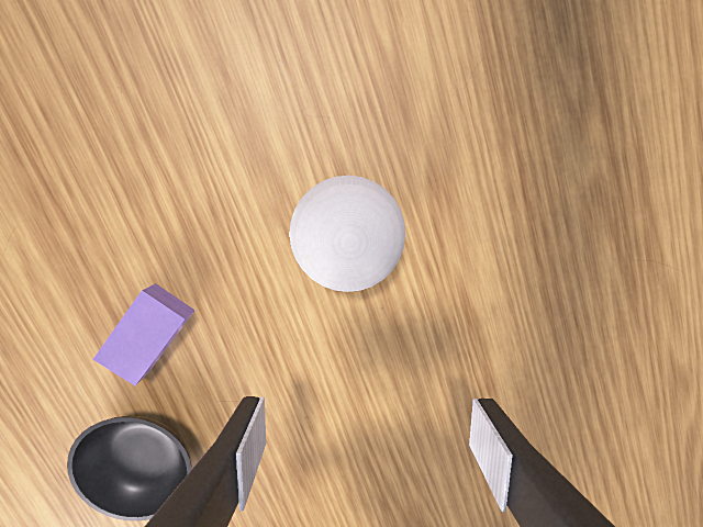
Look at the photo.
Q1. Okay, how far behind the ball located at (347, 233) does the bowl located at (127, 467) sit? Answer in cm.
A1. 8.5

Q2. Find the real distance, not the image one, between the ball located at (347, 233) and the bowl located at (127, 467). Answer in cm.
A2. 23.5

Q3. Please compute the straight-line distance between the block located at (144, 334) and the surface at (689, 6). Answer in cm.
A3. 37.5

